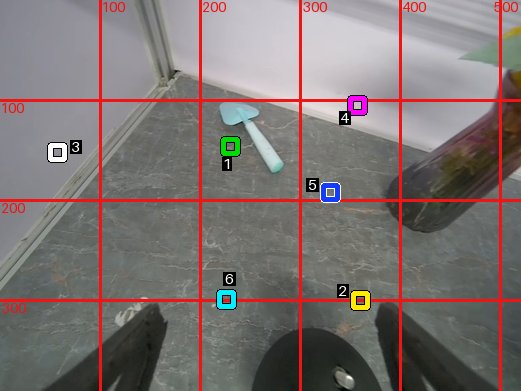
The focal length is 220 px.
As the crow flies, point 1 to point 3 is 27 cm.
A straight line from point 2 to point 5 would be 16 cm long.
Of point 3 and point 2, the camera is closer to point 2.
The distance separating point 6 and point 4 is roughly 44 cm.
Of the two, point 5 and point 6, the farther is point 5.
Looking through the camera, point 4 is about 47 cm away.
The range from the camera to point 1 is 41 cm.
